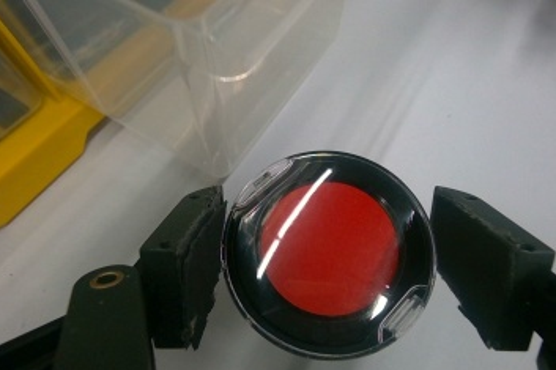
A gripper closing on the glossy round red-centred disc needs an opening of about 3.4 cm.
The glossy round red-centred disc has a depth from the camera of 8.6 cm.
